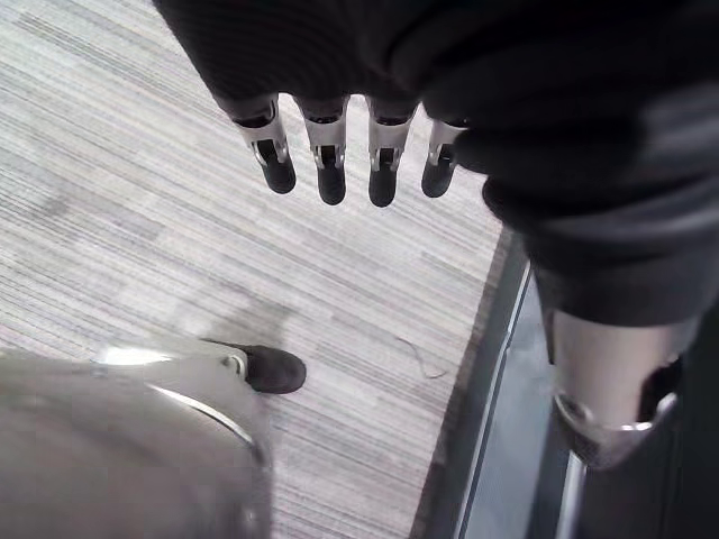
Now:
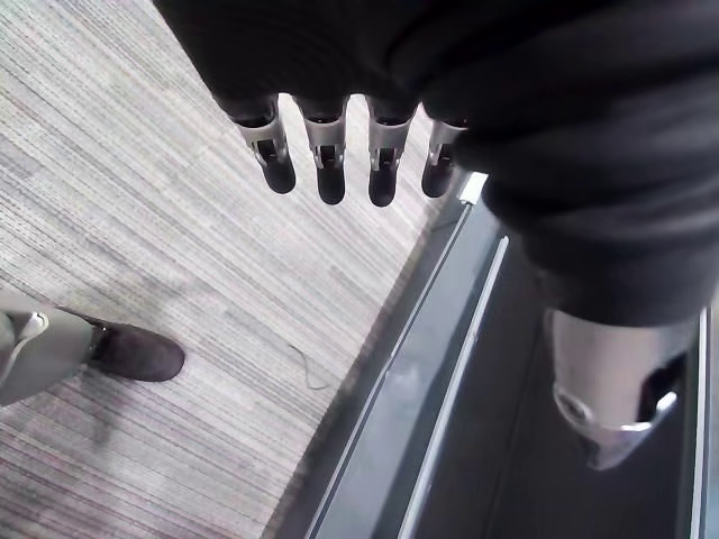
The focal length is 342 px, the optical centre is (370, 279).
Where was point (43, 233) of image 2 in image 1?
[176, 280]
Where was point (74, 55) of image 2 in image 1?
[164, 127]
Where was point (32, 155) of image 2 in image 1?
[154, 219]
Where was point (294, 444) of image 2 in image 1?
[424, 434]
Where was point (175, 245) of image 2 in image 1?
[277, 266]
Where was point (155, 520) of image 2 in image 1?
[314, 515]
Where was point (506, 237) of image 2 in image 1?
hidden
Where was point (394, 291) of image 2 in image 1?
[495, 263]
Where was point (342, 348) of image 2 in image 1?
[451, 333]
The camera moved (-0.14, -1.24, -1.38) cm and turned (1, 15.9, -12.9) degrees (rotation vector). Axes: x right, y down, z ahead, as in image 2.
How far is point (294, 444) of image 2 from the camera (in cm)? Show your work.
Match in image 1: (424, 434)
Lens distortion: small
With the camera's turn undone = (424, 434) rotated by (-1, -15.9, 12.9) degrees = (292, 440)
Shift in y = 440 - 444 = -4 px, too small to triangulate
Estimated depth ≈ 59.4 cm
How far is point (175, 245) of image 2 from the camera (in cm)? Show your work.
Match in image 1: (277, 266)
Lens distortion: small
With the camera's turn undone = (277, 266) rotated by (-1, -15.9, 12.9) degrees = (170, 236)
Shift in y = 236 - 245 = -9 px, too small to triangulate
Estimated depth ≈ 54.9 cm
